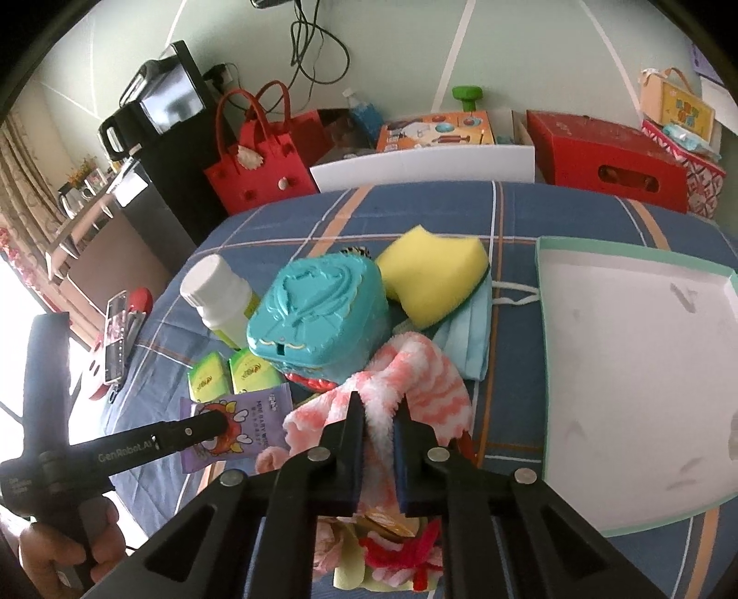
The distance between the lens and the white screw-cap bottle at 217,295 is 21.5 centimetres.
The distance from the camera to the yellow sponge at 434,272 minus the distance to the surface at 330,289 comes out to 2.6 centimetres.
The distance between the lens and the teal hard plastic toy case at 318,318 is 15.5 centimetres.
Along the camera's viewing axis, the surface at 410,552 is 11.5 centimetres out.
From where the picture was taken, the surface at 419,287 is about 18.8 centimetres away.
Looking through the camera, the surface at 509,162 is about 35.3 centimetres away.
The surface at 365,209 is at a depth of 37.3 centimetres.
